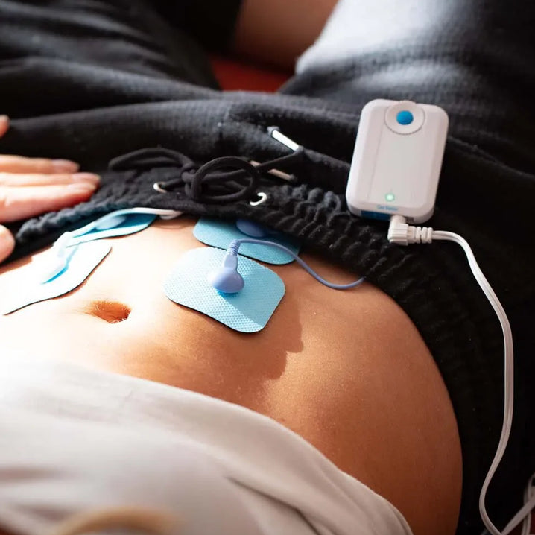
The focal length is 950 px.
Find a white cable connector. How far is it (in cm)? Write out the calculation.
Location: (407, 232)
Edge pixels: (389, 228), (432, 238)
Size in the image = sqrt((432 - 389)^2 + (238 - 228)^2) = 44 px
True size ≈ 2.4 cm
Distance = focal length * true size / size in the image = 950 * 2.4 / 44 = 51.8 cm
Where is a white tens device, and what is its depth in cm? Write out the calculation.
Location: (396, 161)
Edge pixels: (381, 217), (411, 101)
Size in the image = sqrt((411 - 381)^2 + (217 - 101)^2) = 120 px
True size ≈ 6.6 cm
Distance = focal length * true size / size in the image = 950 * 6.6 / 120 = 52.2 cm
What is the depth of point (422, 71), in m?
0.566
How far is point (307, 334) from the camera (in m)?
0.487
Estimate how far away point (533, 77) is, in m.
0.561
